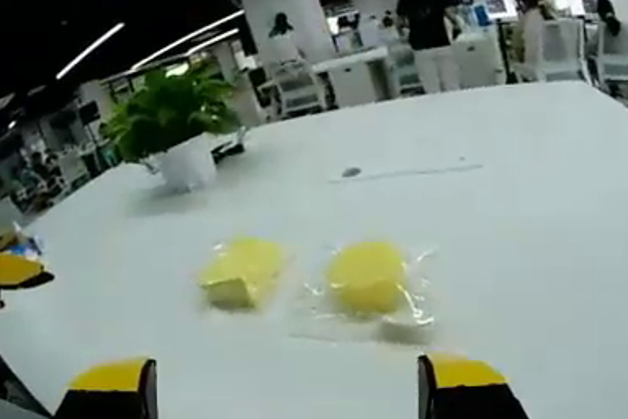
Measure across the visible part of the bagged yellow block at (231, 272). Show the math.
True size ~ 9.9 cm
Edges: (201, 272), (278, 272)
Size in pixels = 278 - 201 = 77 px
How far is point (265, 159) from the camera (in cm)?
93.5
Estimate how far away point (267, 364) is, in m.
0.313
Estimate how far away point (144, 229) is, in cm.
76.1
